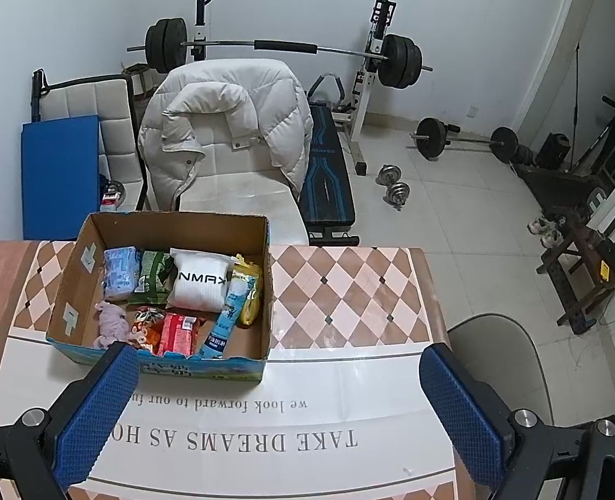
Given the point at x=375, y=131 and the point at x=292, y=213, return the one farther from the camera. The point at x=375, y=131.
The point at x=406, y=90 is how far from the camera? 209 cm.
Which of the point at x=74, y=210 and the point at x=319, y=95 is the camera farther from? The point at x=319, y=95.
How far into the scene is the point at x=191, y=129, counting from the camera? 98 cm.
Please tell me the depth of the point at x=251, y=73 as seen from the camera. 95 cm.
In the actual world, the point at x=406, y=90 is how far from the point at x=74, y=210? 212 cm.
